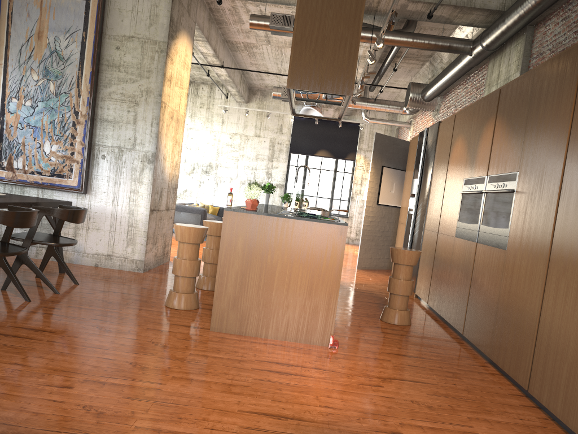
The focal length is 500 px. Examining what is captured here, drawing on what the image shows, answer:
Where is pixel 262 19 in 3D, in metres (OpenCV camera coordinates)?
(-0.45, -3.64, 8.54)

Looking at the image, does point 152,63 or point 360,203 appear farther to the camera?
point 360,203

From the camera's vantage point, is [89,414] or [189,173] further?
[189,173]

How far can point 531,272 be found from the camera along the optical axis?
443cm

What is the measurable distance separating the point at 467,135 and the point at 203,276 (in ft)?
13.6

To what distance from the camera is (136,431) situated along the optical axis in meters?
2.89

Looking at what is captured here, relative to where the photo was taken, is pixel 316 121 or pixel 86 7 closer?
pixel 86 7

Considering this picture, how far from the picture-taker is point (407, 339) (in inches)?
225

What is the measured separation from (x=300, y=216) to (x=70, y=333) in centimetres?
243

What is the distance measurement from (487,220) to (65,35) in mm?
6507

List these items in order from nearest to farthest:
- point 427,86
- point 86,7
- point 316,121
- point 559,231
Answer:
point 559,231
point 86,7
point 427,86
point 316,121

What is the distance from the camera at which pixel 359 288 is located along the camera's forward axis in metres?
8.86

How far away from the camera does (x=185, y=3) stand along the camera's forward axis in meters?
8.15

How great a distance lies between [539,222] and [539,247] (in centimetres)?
23

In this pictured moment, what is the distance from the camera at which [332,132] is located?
1849 centimetres

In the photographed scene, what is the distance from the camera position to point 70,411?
9.92 feet

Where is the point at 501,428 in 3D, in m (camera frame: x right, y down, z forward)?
(1.52, 1.40, 3.59)

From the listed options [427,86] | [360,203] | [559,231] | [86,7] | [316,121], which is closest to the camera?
[559,231]

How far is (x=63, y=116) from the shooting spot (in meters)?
7.57

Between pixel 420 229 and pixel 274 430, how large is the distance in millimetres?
6332

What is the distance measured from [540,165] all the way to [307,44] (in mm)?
2469

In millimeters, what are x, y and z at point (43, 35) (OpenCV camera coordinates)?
(-3680, -2950, 7491)

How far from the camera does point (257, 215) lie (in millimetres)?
4983
